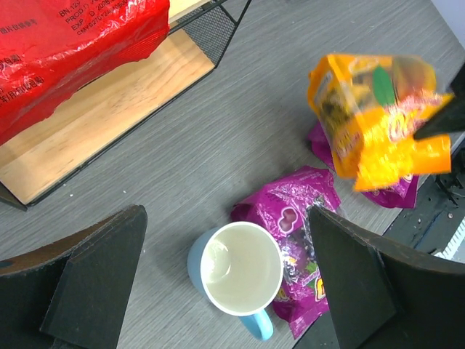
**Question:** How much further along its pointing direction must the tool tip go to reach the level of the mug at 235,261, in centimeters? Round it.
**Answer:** 6 centimeters

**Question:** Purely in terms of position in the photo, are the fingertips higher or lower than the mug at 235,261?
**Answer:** Higher

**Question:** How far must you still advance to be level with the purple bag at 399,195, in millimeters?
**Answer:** 162 millimeters

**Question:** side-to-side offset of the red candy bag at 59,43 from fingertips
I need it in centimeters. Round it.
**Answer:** Left 7 centimeters

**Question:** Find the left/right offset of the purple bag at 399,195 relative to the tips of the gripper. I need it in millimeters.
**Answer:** Right 252 millimeters

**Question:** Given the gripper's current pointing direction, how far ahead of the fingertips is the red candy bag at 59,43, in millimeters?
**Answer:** 46 millimeters

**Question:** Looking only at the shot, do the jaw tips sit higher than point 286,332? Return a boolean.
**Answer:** True

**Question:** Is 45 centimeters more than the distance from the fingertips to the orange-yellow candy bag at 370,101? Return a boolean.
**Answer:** True

